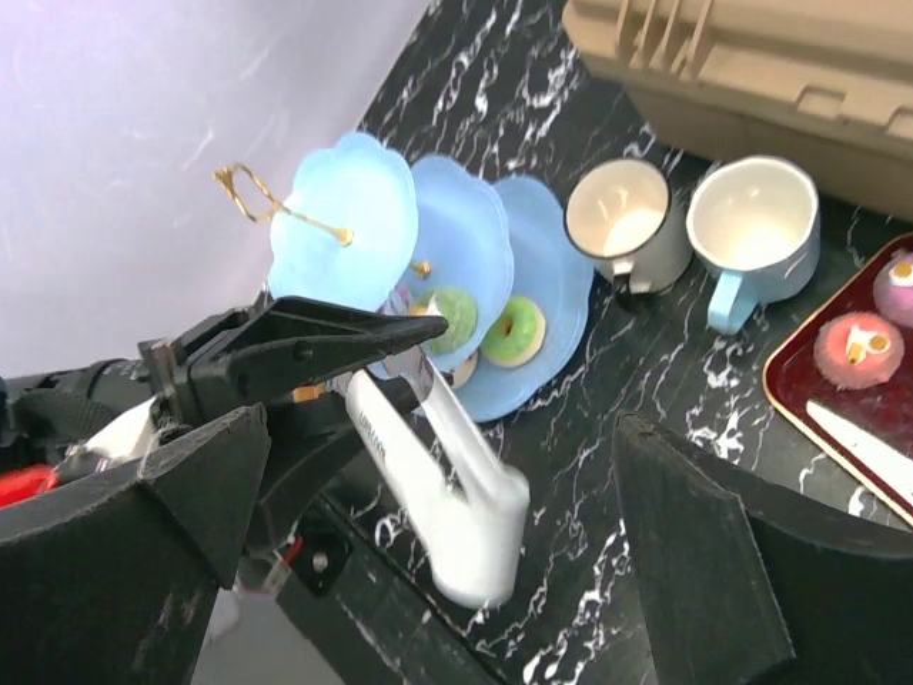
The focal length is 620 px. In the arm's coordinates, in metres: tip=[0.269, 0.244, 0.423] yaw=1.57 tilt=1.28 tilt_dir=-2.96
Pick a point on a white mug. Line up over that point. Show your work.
White mug: at (625, 221)
Where the gripper would land: (732, 524)
Error right in the image ≈ -0.029 m
Error up in the image ≈ 0.226 m
Image right, in the arm's axes = (cos(yaw), sin(yaw)) = (cos(1.57), sin(1.57)) = (0.001, 1.000)
Image up, in the arm's axes = (-sin(yaw), cos(yaw)) = (-1.000, 0.001)
Move = error right × image right + error up × image up = -0.029 × (0.001, 1.000) + 0.226 × (-1.000, 0.001) = (-0.226, -0.029) m
New position = tip + move = (0.269, 0.244) + (-0.226, -0.029) = (0.043, 0.215) m
Length of the move = √((-0.226)² + (-0.029)²) = 0.228 m
Lined up before the move (within 0.02 m)? 0.228 ≥ 0.02, so no
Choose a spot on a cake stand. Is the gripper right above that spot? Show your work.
Cake stand: at (347, 214)
Where the gripper would land: (732, 524)
Error right in the image ≈ -0.214 m
Error up in the image ≈ 0.233 m
Image right, in the arm's axes = (cos(yaw), sin(yaw)) = (cos(1.57), sin(1.57)) = (0.001, 1.000)
Image up, in the arm's axes = (-sin(yaw), cos(yaw)) = (-1.000, 0.001)
Move = error right × image right + error up × image up = -0.214 × (0.001, 1.000) + 0.233 × (-1.000, 0.001) = (-0.233, -0.214) m
New position = tip + move = (0.269, 0.244) + (-0.233, -0.214) = (0.036, 0.030) m
Length of the move = √((-0.233)² + (-0.214)²) = 0.316 m
Lined up (within 0.02 m)? 0.316 ≥ 0.02, so no
